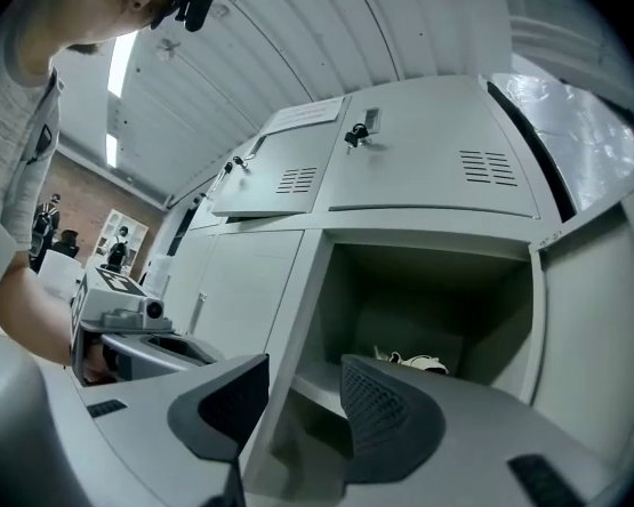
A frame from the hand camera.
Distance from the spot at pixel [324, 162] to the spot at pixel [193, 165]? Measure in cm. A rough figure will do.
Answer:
305 cm.
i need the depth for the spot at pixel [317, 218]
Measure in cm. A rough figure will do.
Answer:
25 cm.
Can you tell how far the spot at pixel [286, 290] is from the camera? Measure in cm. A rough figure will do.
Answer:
22 cm.
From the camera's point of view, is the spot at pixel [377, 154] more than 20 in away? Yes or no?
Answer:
No.
